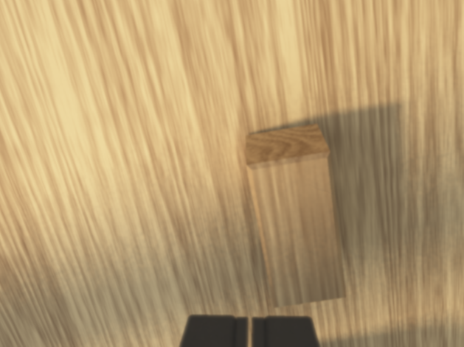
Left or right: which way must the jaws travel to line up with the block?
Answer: Right, I think.
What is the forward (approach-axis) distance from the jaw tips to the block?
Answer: 59 mm or so.
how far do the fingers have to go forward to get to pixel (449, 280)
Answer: Approximately 92 mm.
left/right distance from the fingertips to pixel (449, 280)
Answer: Looks like 82 mm right.
